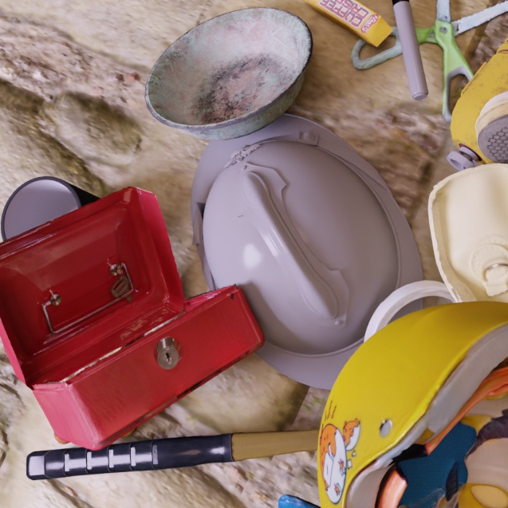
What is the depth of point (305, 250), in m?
0.541
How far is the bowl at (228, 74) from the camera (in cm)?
65.6
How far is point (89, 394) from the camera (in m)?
0.625
